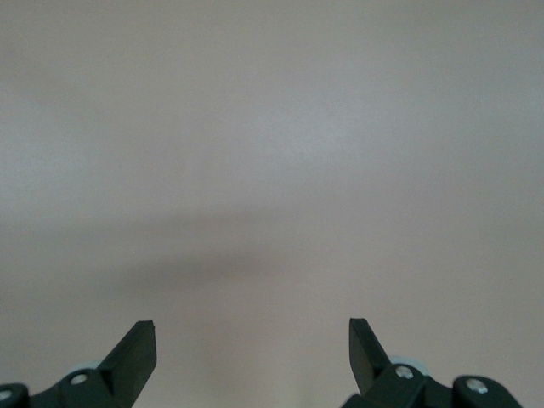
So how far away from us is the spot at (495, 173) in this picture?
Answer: 61.6 centimeters from the camera.
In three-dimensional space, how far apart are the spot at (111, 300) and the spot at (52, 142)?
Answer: About 32.0 centimeters, straight-line.
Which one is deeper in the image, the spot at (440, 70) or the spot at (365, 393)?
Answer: Probably the spot at (440, 70).
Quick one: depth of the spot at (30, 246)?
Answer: The camera is 62.8 centimeters from the spot at (30, 246).
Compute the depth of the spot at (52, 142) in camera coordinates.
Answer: That's 60.4 centimeters.
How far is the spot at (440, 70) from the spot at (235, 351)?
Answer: I get 66.3 centimeters.
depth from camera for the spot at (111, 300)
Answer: Roughly 64.4 centimeters from the viewpoint.
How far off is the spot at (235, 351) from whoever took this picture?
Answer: That's 66.0 centimeters.
